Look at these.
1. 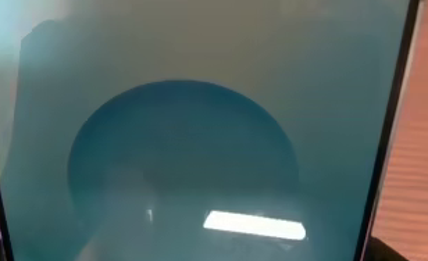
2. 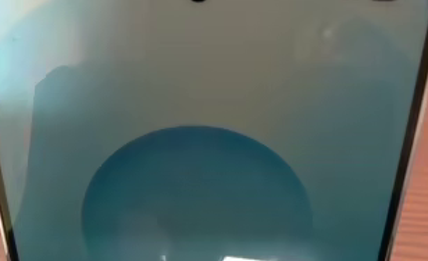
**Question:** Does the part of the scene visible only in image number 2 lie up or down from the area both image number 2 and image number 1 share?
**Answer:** Up

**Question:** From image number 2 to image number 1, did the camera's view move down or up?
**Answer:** Down

